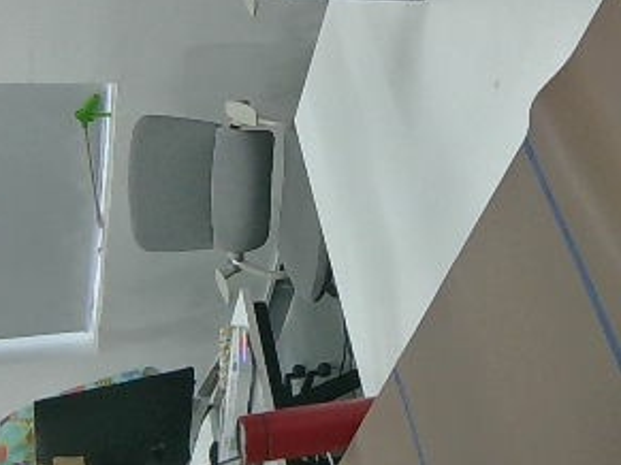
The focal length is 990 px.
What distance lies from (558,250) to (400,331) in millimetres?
630

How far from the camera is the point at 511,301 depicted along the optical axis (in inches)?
33.26

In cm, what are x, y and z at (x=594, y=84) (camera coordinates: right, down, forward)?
(20.5, -10.7, 69.2)

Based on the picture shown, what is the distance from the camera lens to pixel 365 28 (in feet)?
4.703

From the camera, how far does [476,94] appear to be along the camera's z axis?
110.6cm

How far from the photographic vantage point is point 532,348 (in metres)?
0.814

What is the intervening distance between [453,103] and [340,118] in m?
0.421

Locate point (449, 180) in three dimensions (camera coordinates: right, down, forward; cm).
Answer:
(16.9, -6.3, 119.2)

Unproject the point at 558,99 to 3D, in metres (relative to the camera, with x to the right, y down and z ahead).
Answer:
(0.188, -0.101, 0.734)

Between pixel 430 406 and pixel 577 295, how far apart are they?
1.078ft

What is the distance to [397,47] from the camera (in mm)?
1321

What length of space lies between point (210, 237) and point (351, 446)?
199.1 centimetres

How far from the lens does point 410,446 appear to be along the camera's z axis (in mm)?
1091

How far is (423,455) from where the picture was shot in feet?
3.459

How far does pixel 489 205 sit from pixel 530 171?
0.080 meters

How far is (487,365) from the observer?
0.895 m

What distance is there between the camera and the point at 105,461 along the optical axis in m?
2.196
